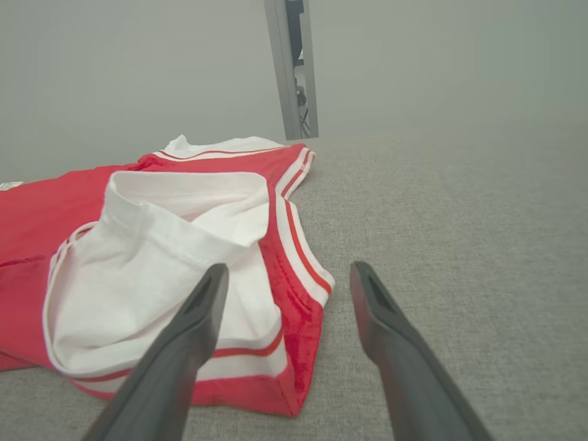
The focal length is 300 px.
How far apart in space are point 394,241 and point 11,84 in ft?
2.742

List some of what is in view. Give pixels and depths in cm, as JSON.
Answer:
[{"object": "grey post", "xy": [294, 67], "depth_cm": 59.8}]

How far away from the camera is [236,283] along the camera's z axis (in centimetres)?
13.0

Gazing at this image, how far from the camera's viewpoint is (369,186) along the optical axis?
9.49 inches

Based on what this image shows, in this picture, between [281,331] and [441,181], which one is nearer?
[281,331]

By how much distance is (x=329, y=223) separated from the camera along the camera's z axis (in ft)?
0.675

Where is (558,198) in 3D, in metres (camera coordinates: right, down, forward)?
(0.179, -0.015, 0.208)

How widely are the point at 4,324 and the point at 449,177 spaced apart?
1.007ft

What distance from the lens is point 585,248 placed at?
16.8 cm

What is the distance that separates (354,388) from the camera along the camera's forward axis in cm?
11.9

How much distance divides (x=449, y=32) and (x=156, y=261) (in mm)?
624

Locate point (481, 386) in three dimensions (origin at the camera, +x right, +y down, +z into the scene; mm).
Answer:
(74, 66, 115)

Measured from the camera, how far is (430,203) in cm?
21.4

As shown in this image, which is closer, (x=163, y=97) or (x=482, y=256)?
(x=482, y=256)

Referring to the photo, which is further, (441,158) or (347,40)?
(347,40)

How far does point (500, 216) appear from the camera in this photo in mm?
196

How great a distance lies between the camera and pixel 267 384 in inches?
4.35

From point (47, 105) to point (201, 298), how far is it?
791 mm
